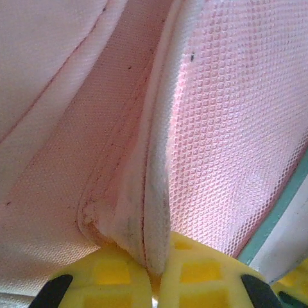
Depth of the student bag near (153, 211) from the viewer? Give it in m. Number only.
0.078

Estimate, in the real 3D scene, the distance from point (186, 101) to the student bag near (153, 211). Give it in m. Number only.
0.041

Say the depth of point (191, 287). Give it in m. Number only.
0.068

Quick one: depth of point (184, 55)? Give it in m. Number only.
0.083

